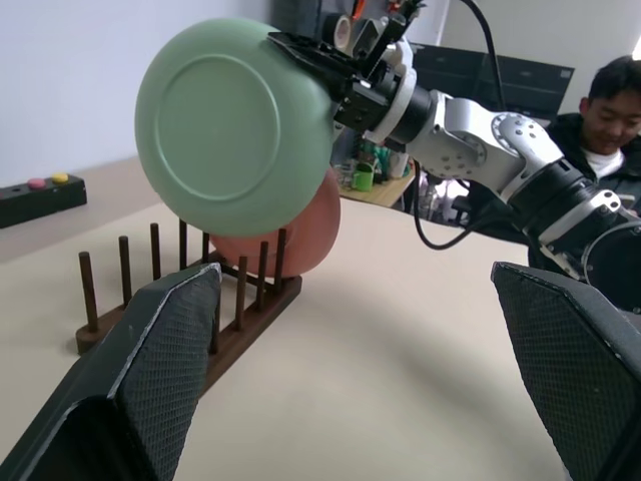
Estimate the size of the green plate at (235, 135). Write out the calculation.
True span ≈ 16.1 cm
Edge pixels: (163, 49), (298, 211)
Apparent span = √((298 − 163)² + (211 − 49)²) = 211 px
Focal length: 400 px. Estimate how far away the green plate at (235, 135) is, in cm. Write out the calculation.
Depth = focal length × true span ÷ apparent span = 400 × 16.1 ÷ 211 = 30.5 cm
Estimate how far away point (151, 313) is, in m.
0.069
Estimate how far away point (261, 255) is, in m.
0.409
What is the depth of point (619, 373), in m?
0.059
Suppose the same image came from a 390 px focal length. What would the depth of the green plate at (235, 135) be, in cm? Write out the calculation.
Depth = focal length × true span ÷ apparent span = 390 × 16.1 ÷ 211 = 29.8 cm
